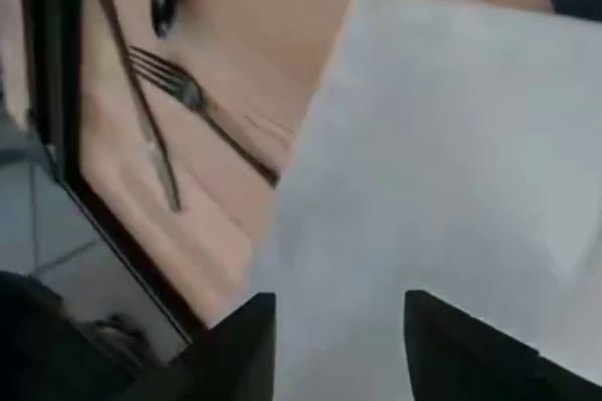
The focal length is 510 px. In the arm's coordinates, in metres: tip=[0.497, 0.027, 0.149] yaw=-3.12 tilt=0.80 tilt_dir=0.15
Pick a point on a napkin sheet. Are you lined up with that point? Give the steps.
Napkin sheet: pixel (468, 176)
Going straight down, the gripper lands at: (588, 164)
Error right in the picture ≈ -0.050 m
Error up in the picture ≈ -0.018 m
Picture right, in the arm's axes = (cos(yaw), sin(yaw)) = (cos(-3.12), sin(-3.12)) = (-1.000, -0.022)
Picture up, in the arm's axes = (-sin(yaw), cos(yaw)) = (0.022, -1.000)
Move = error right × picture right + error up × picture up = -0.050 × (-1.000, -0.022) + (-0.018) × (0.022, -1.000) = (0.050, 0.019) m
New position = tip + move = (0.497, 0.027) + (0.050, 0.019) = (0.547, 0.046) m
Length of the move = √(0.050² + 0.019²) = 0.053 m
Lined up (within 0.02 m)? 0.053 ≥ 0.02, so no
